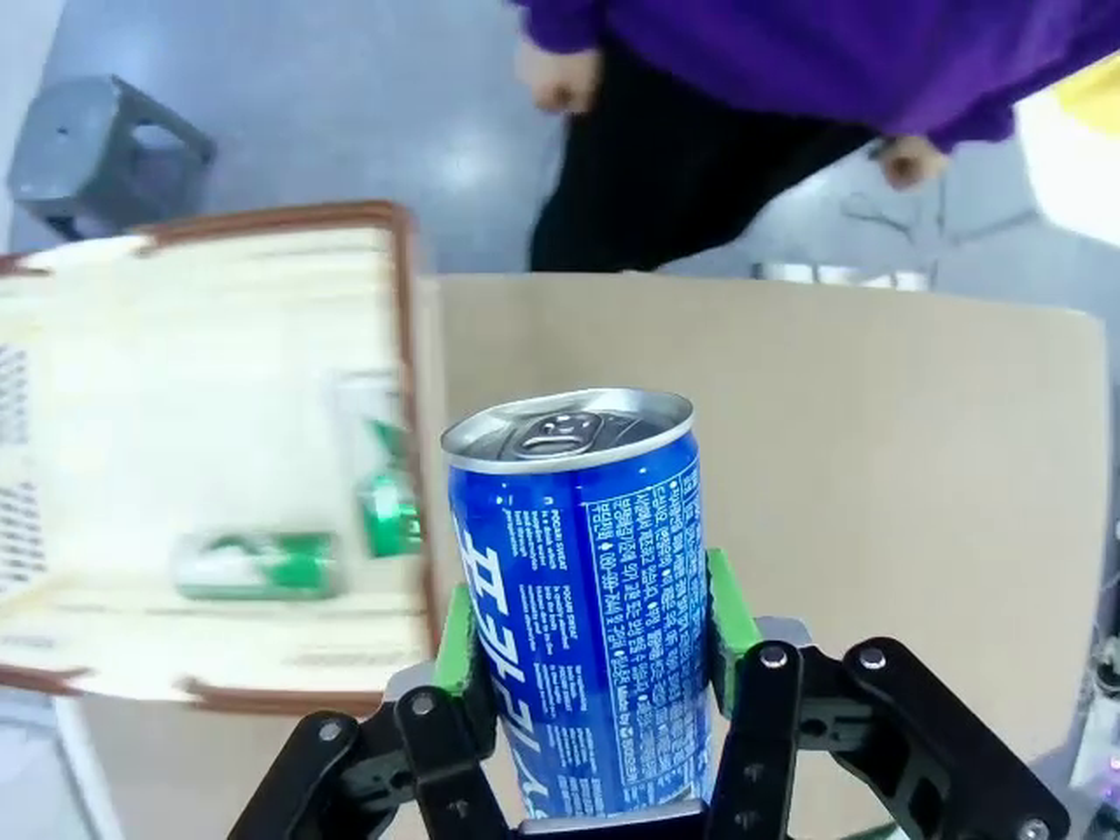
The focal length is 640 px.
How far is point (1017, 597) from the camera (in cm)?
57.4
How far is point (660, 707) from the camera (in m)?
0.112
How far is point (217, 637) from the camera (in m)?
0.361
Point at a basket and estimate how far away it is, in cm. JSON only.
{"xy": [172, 357], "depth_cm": 45.1}
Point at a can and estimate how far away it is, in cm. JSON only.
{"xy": [573, 489], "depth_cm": 10.0}
